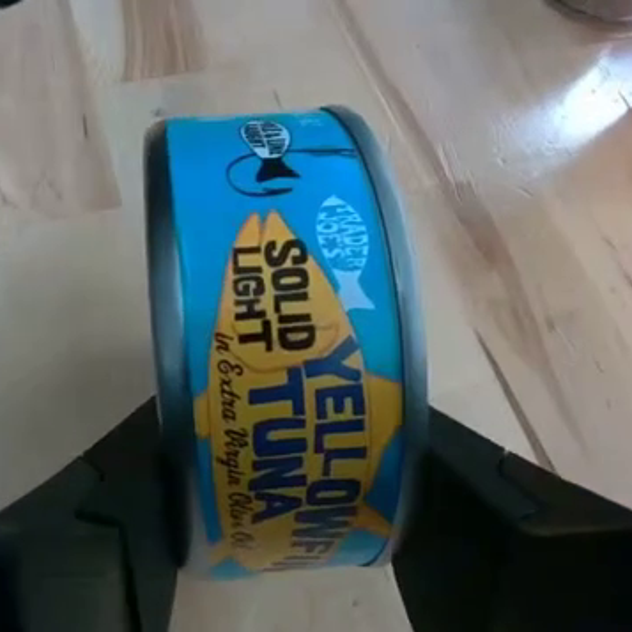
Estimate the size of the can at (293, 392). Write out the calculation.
Actual size ≈ 6.8 cm
Endpoints: (271, 116), (307, 566)
Size in pixels = √((307 - 271)² + (566 - 116)²) = 451 px
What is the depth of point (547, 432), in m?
0.153
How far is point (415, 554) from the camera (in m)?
0.084
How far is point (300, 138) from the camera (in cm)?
8.5
